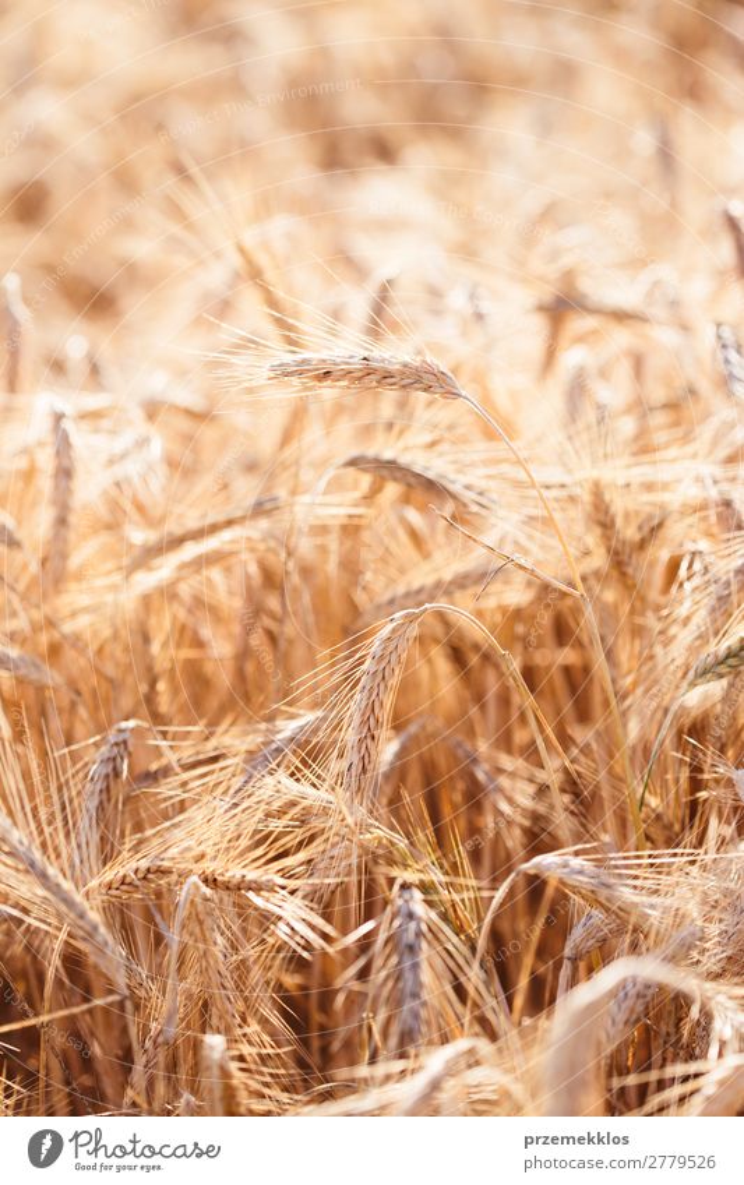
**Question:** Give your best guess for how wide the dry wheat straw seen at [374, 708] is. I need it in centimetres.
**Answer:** About 1.4 cm across.

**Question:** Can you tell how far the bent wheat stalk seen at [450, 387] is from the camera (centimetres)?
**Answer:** Somewhere near 48.5 cm.

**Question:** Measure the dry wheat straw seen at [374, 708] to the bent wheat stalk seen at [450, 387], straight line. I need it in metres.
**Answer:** It's about 0.128 m.

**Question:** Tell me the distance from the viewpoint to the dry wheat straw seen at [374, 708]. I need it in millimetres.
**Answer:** Its depth is about 482 mm.

